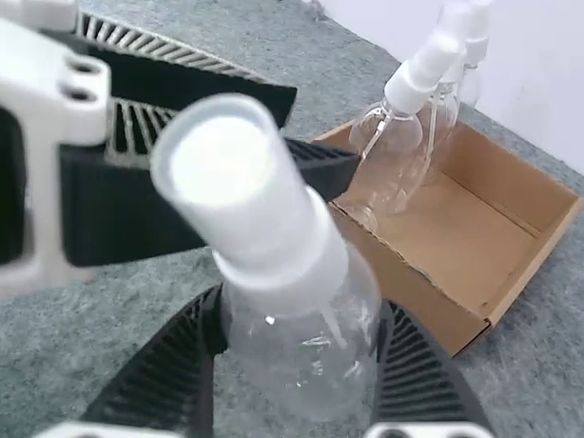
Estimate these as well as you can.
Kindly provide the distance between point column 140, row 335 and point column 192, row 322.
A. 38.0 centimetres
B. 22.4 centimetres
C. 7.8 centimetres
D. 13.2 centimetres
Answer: D
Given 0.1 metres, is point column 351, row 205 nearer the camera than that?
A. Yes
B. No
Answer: B
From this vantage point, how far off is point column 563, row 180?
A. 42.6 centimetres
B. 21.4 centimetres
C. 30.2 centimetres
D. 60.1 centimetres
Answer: A
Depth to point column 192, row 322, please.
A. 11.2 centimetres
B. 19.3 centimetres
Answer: A
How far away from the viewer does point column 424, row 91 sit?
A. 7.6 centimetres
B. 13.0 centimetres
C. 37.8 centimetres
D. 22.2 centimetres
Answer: D
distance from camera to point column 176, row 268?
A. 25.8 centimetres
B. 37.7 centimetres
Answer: A
